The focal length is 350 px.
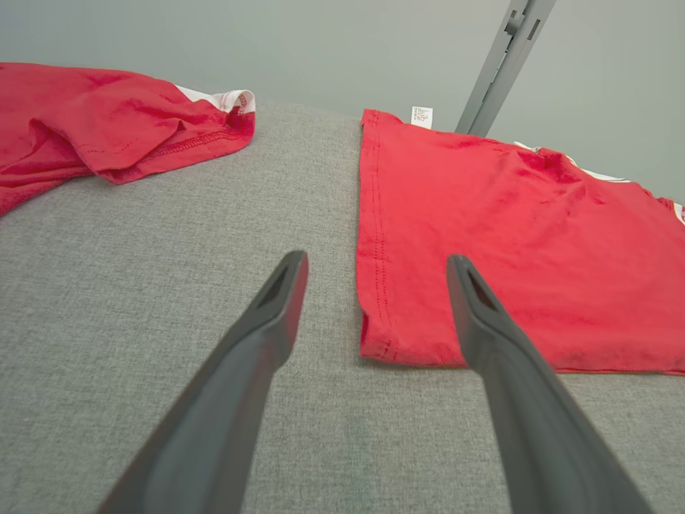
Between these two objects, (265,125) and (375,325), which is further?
(265,125)

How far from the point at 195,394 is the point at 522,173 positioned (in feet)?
1.214

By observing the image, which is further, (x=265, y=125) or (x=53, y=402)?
(x=265, y=125)

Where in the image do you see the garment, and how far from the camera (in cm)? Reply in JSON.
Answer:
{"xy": [516, 235], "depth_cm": 26.2}

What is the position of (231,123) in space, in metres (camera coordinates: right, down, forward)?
(-0.090, -0.109, 0.283)

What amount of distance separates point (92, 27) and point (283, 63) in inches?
12.90

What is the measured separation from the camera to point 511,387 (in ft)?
0.215

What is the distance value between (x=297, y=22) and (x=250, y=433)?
67.4 centimetres

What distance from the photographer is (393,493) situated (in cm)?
14.1

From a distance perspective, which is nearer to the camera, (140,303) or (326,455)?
(326,455)

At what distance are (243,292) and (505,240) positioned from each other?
0.191m

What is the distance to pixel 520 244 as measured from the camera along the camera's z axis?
253 millimetres

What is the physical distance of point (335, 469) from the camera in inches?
5.61

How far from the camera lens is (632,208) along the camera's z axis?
34.5 centimetres

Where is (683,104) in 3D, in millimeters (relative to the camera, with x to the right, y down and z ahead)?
(719, -321, 649)

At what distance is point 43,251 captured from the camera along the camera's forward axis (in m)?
0.179

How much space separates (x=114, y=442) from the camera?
0.134 m

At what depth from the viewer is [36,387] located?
14.0 centimetres
